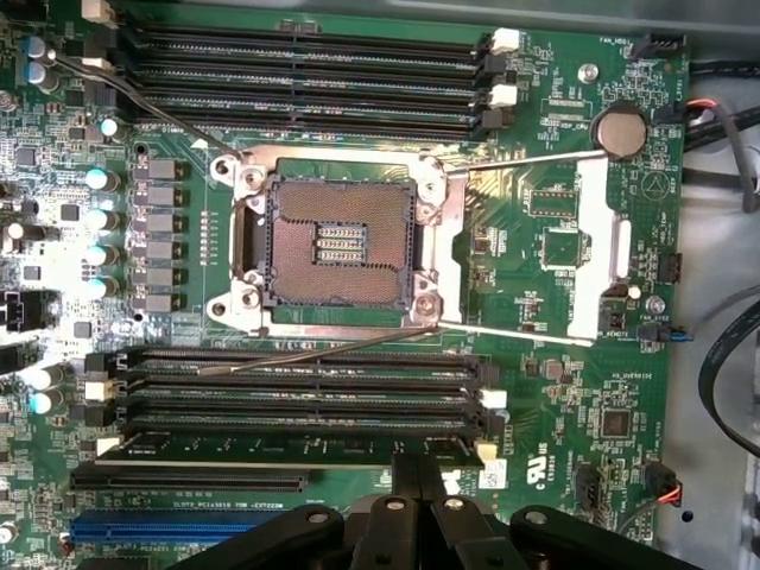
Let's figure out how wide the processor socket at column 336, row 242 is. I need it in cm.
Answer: The processor socket at column 336, row 242: about 5.8 centimetres.
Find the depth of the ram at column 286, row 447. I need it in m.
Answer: Estimated at 0.176 metres.
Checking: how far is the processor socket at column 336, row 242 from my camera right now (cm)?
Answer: Somewhere near 18.9 centimetres.
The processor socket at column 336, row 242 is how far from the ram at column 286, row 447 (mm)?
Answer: It's about 81 millimetres.
